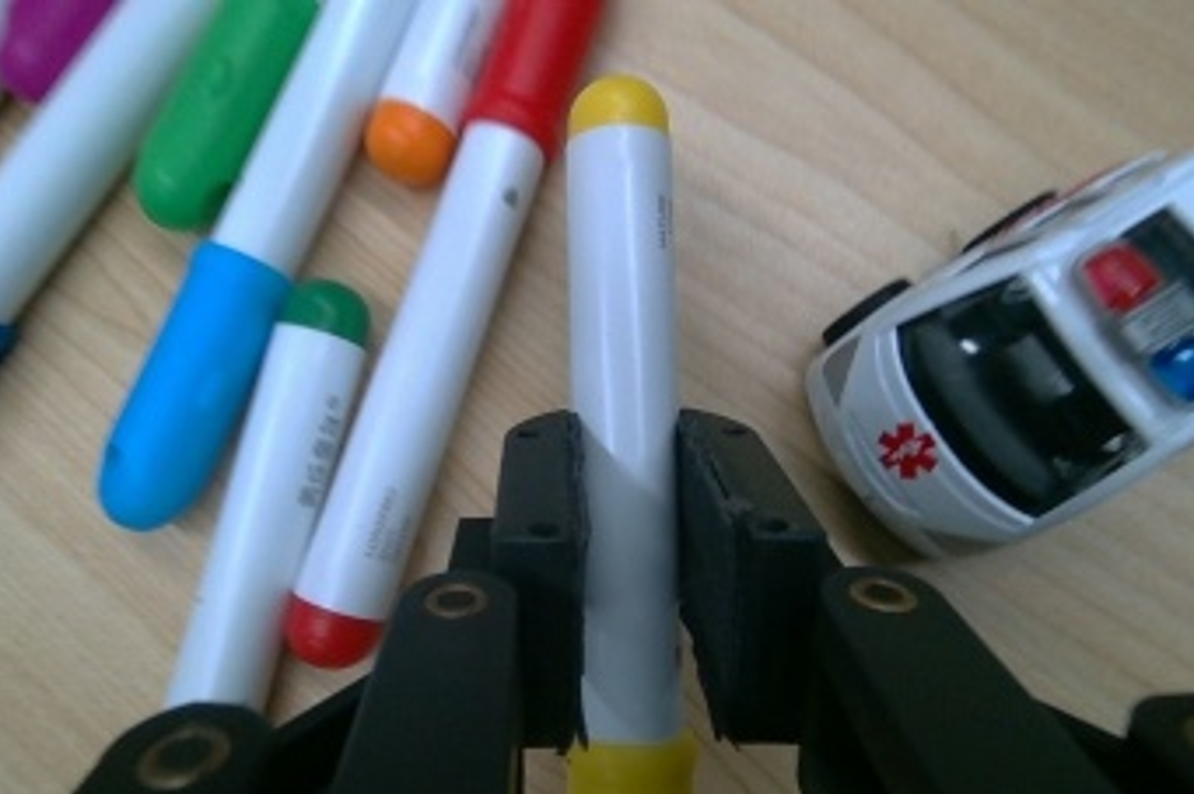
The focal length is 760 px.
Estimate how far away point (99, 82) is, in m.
0.130
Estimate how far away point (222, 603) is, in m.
0.114
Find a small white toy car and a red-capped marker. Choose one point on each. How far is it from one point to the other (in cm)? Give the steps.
Small white toy car: at (1020, 376), depth ≈ 9.7 cm
Red-capped marker: at (386, 505), depth ≈ 11.7 cm
Gap in the image plane ≈ 8.8 cm
Depth gap = 11.7 - 9.7 = 2.0 cm
Total distance = √(gap in the image plane² + depth gap²) = √(8.8² + 2.0²) = 9.0 cm
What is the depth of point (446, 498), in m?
0.129
